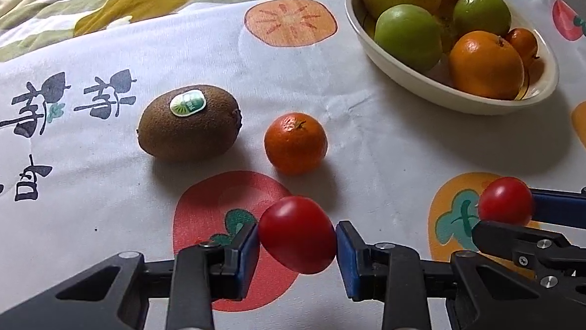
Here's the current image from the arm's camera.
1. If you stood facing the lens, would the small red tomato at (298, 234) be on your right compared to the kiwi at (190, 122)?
no
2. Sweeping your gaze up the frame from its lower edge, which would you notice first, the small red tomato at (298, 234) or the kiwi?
the small red tomato
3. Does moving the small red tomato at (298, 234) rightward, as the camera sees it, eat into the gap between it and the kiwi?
no
